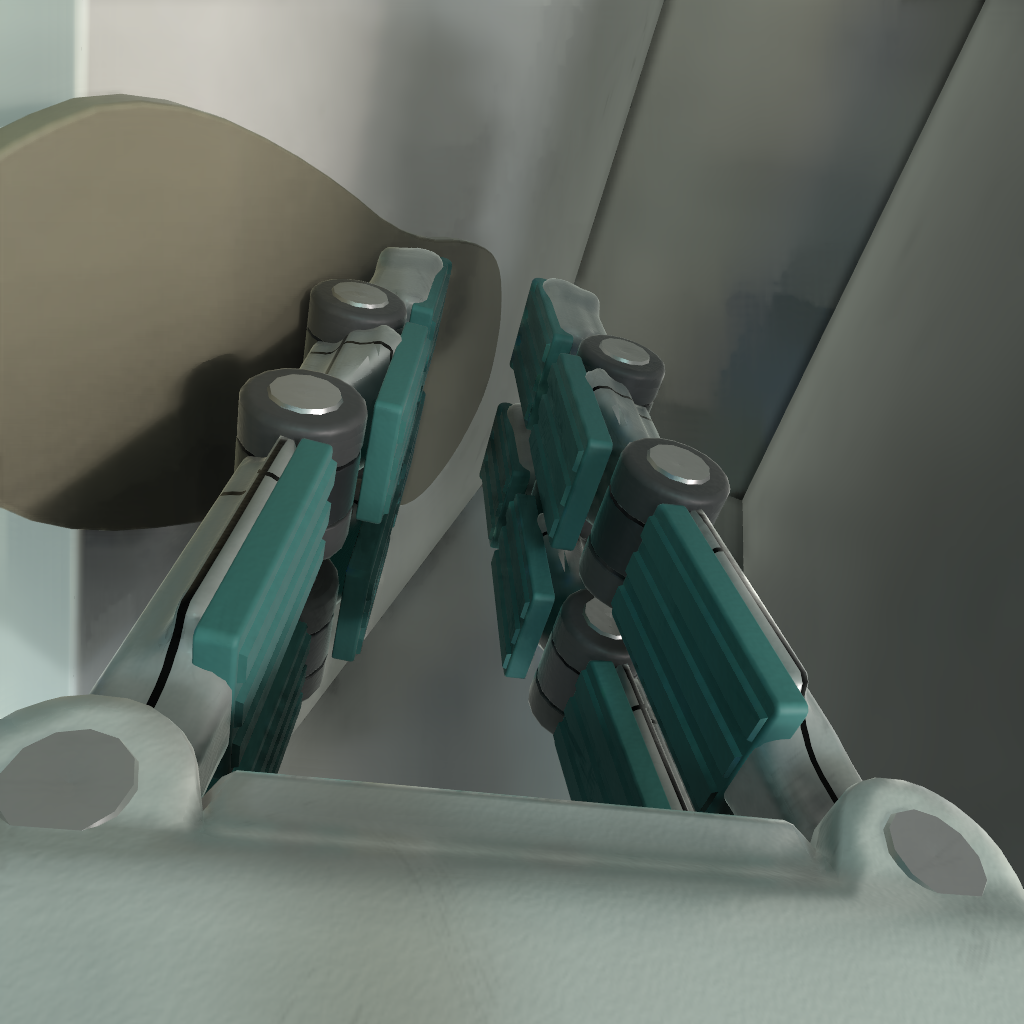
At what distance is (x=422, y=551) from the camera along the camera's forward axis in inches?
11.76

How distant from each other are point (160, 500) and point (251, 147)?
45 mm

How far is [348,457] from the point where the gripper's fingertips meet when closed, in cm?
5.6

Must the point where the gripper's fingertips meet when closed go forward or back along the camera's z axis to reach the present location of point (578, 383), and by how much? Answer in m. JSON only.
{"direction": "back", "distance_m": 0.031}

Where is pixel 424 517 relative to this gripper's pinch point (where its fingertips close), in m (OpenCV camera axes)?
(-0.021, 0.019, 0.132)

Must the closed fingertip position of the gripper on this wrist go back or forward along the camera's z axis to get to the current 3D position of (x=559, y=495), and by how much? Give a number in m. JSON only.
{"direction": "back", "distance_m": 0.037}

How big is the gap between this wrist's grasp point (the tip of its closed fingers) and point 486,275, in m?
0.090

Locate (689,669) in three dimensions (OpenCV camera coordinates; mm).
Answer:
(19, 17, 84)

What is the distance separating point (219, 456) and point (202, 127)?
4.5 cm

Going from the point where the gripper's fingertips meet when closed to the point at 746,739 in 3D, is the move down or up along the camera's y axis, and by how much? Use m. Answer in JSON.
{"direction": "down", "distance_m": 0.039}

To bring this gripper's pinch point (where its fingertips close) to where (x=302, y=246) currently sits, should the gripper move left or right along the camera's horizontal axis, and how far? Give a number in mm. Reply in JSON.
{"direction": "left", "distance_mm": 20}

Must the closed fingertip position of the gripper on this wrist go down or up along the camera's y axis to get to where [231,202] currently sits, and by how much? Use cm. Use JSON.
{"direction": "up", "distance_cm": 1.9}

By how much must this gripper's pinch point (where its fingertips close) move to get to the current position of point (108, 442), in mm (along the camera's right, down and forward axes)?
(-35, 10, -60)

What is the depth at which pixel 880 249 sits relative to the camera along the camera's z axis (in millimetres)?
353

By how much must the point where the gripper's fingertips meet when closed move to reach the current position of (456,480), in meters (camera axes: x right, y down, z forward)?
(-0.012, 0.005, 0.164)

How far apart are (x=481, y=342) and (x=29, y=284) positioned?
0.186 metres

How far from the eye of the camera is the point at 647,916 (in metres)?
0.048

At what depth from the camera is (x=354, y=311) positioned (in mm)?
115

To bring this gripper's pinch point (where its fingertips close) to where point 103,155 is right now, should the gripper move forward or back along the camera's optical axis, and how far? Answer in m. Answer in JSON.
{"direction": "back", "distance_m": 0.076}

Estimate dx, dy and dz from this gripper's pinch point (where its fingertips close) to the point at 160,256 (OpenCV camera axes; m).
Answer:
(-0.028, -0.010, -0.064)
